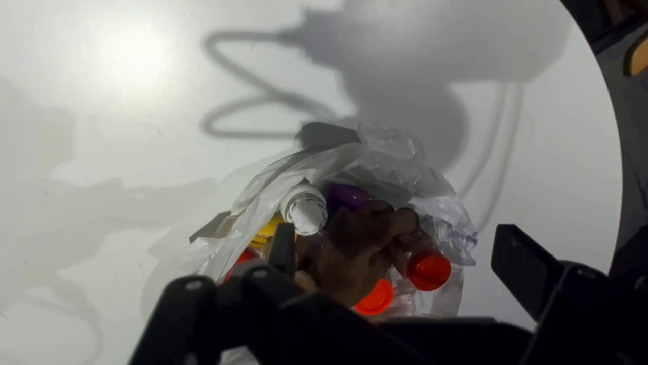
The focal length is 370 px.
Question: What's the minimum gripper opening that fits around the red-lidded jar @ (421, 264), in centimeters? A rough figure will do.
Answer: Just about 6 centimeters.

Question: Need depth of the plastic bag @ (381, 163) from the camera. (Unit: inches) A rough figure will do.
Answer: Estimated at 14 inches.

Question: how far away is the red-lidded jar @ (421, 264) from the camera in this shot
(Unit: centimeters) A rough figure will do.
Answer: 37 centimeters, roughly.

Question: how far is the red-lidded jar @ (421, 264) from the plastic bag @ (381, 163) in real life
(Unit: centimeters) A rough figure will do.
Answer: My estimate is 11 centimeters.

